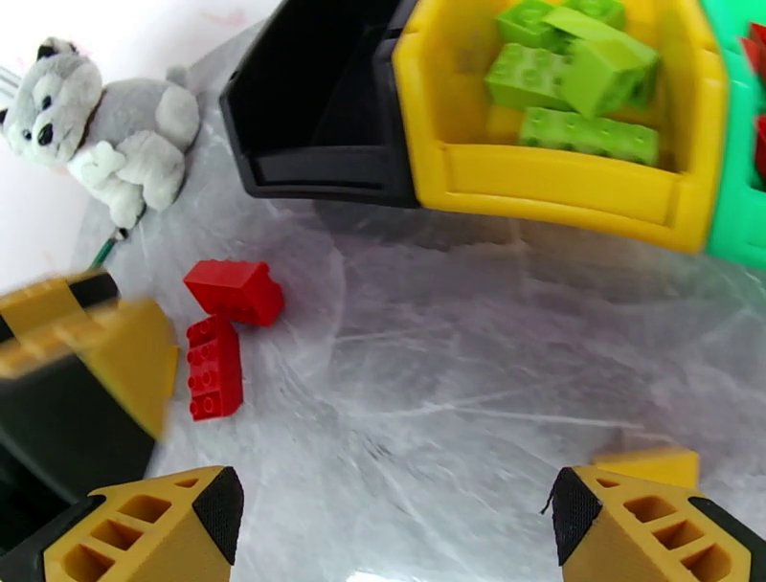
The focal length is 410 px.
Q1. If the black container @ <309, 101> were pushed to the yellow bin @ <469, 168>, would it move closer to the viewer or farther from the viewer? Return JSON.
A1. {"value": "closer"}

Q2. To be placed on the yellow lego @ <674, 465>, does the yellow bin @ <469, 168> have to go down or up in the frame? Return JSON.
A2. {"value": "down"}

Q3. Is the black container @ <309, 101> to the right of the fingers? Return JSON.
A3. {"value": false}

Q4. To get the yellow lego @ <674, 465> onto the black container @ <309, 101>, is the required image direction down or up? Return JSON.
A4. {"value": "up"}

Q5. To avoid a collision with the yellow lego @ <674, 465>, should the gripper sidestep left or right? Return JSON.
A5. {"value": "left"}

